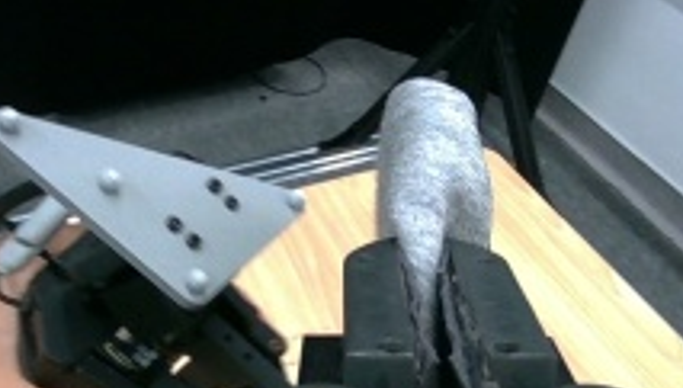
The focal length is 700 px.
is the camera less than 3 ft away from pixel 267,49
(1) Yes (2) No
2
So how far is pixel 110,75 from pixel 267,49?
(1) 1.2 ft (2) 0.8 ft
1
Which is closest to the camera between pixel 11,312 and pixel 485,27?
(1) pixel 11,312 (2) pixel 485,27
1
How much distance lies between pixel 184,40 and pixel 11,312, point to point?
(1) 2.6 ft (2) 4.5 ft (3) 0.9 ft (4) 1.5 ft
2
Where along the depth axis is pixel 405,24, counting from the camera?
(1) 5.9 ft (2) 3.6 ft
1
